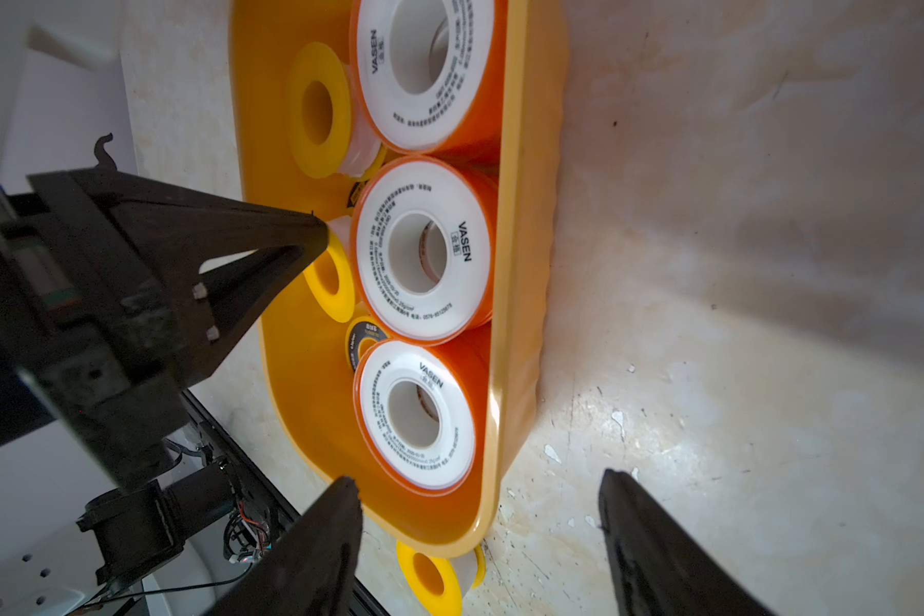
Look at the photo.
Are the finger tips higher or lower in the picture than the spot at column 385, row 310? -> Lower
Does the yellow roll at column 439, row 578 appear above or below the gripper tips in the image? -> Below
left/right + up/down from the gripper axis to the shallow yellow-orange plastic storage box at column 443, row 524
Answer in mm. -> 18mm to the left and 66mm down
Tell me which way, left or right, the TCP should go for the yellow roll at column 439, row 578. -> Left
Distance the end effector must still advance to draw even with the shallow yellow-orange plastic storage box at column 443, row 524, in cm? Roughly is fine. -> 3cm
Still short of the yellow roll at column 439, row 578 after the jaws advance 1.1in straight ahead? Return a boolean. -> True
